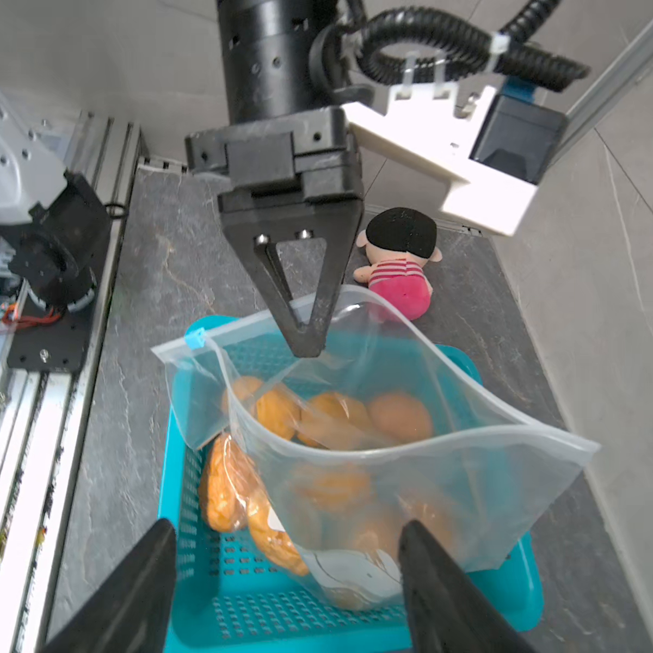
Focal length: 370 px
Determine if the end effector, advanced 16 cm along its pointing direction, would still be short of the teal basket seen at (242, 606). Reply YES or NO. NO.
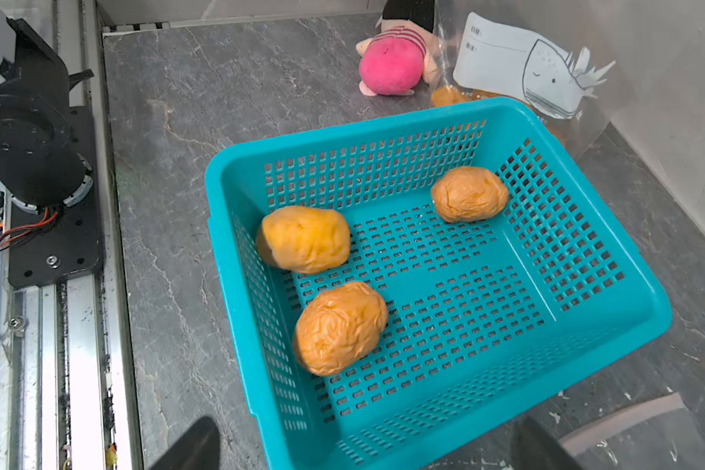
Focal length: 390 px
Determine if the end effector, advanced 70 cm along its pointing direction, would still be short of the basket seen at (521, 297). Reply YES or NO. NO.
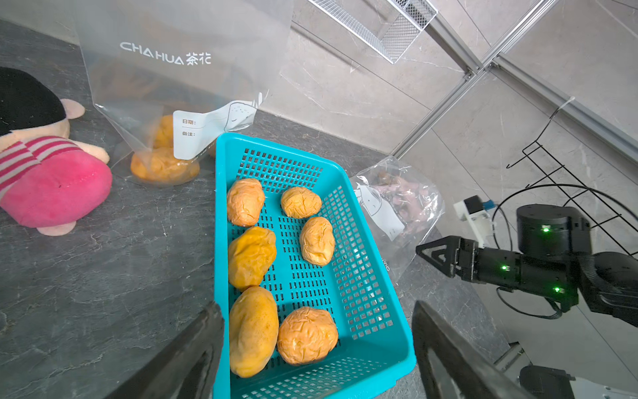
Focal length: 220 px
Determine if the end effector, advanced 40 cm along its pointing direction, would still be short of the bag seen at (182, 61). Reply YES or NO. NO.
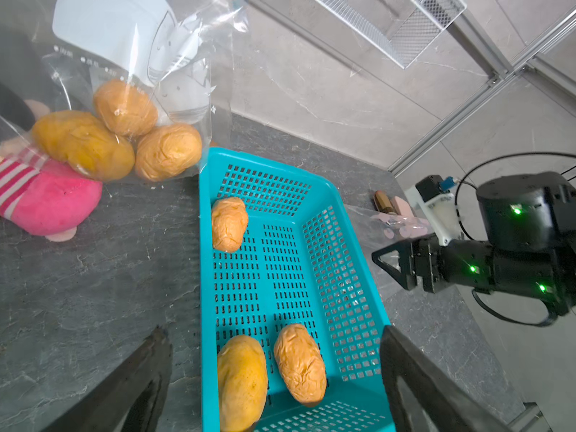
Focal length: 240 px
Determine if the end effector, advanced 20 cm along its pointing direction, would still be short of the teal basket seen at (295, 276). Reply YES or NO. YES.
